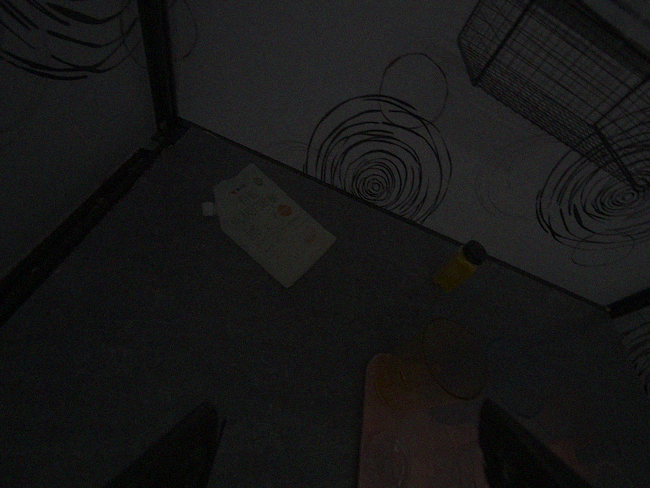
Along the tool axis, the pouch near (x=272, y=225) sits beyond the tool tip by thirty-eight centimetres.
